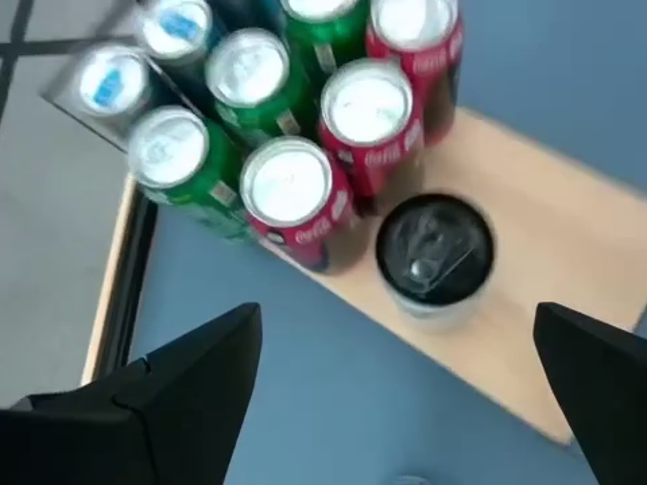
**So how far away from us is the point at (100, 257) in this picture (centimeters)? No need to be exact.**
134 cm

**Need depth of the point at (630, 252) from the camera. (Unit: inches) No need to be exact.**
12 in

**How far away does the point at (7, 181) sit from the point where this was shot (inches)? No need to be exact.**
59 in

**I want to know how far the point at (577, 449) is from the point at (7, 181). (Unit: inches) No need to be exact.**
69 in

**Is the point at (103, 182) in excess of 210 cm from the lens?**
No

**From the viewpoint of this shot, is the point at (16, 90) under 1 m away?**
No

